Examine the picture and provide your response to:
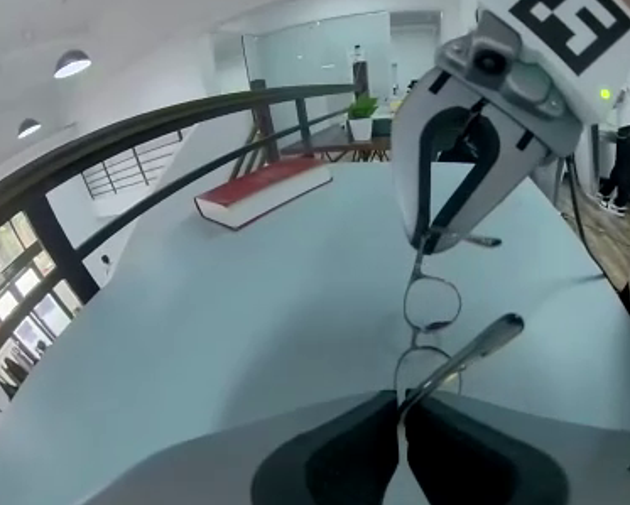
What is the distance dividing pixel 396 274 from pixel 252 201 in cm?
34.3

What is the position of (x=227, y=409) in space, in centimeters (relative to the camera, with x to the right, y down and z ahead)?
(-8.4, 13.3, 20.7)

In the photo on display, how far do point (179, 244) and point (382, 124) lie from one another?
1.127 meters

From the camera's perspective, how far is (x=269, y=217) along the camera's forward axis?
53.5 cm

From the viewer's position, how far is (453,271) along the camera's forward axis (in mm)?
278

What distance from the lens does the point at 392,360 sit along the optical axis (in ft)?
0.666

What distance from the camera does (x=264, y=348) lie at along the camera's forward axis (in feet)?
0.836

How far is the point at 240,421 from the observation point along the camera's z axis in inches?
7.65

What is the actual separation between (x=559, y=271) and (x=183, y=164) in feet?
11.418

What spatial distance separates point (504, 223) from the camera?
34.1 cm

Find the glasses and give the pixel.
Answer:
[428, 303]

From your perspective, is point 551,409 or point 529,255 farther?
point 529,255

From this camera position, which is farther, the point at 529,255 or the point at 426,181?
the point at 529,255

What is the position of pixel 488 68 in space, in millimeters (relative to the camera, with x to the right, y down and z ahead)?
(83, -102, 98)

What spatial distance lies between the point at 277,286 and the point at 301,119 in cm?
156.2

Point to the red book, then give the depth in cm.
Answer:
[262, 191], 53.8 cm

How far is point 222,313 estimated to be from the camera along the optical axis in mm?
319

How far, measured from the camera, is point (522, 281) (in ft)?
0.753

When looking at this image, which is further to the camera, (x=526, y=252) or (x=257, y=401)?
(x=526, y=252)
